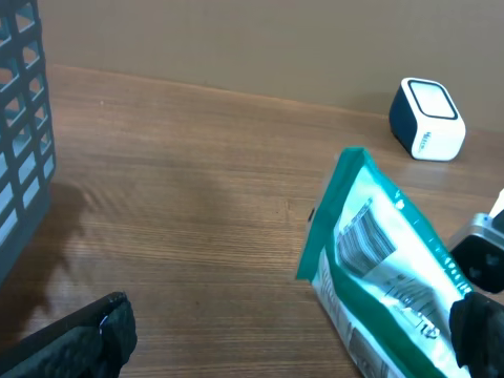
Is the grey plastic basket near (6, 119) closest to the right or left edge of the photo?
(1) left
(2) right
(1) left
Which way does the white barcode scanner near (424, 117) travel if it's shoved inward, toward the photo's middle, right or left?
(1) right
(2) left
(2) left
